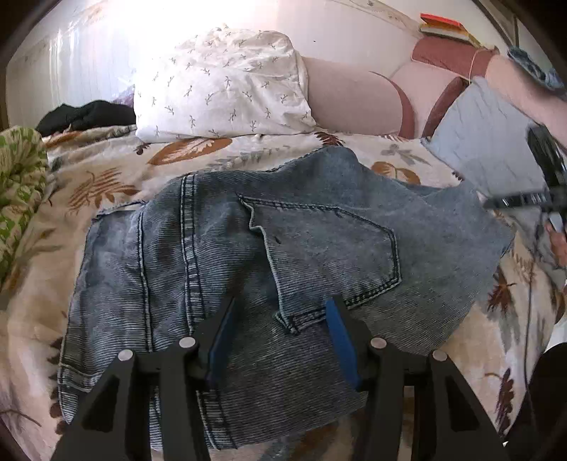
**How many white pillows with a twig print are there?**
Just one

**What's the camera-distance offset of the white twig-print pillow near (223, 82) beyond the leaf-patterned bedspread near (106, 184) (centimeters)? Write numbers in words.**
Seven centimetres

**Estimate the distance between the camera and the surface at (284, 96). In centimeters, please. Write numbers in words.**
Thirty-five centimetres

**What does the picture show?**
A pair of dark jeans lies on a leaf-patterned cover in front of black gripper jaws, with pillows and cushions behind.

**The surface at (253, 348) or the point near (354, 99), which one's closer?**
The surface at (253, 348)

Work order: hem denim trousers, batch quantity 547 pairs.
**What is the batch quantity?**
547 pairs

**i need the depth for the surface at (445, 171)
In centimeters, please. Write numbers in words.**
Forty-three centimetres

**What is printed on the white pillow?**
It has a print of small, thin twig-like marks.

